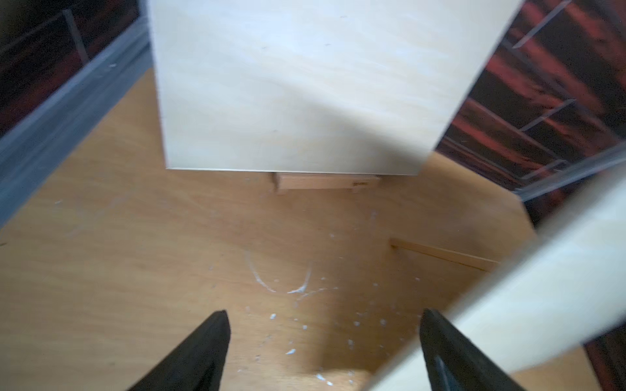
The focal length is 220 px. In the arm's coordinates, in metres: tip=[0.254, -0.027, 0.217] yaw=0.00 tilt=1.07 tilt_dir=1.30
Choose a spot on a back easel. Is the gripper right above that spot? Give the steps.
Back easel: at (325, 181)
Where the gripper would land: (241, 332)
Gap right in the picture ~ 0.088 m
Gap up in the picture ~ 0.197 m
Picture right, in the arm's axes = (cos(yaw), sin(yaw)) = (cos(0.00), sin(0.00)) = (1.000, 0.000)
Picture up, in the arm's axes = (-sin(yaw), cos(yaw)) = (0.000, 1.000)
Move = gap right * picture right + gap up * picture up = 0.088 * (1.000, 0.000) + 0.197 * (0.000, 1.000) = (0.088, 0.197) m
Target = tip + move = (0.254, -0.027) + (0.088, 0.197) = (0.342, 0.170) m
Distance to move = sqrt(0.088**2 + 0.197**2) = 0.216 m
Lined up (within 0.02 m)? 0.216 >= 0.02, so no
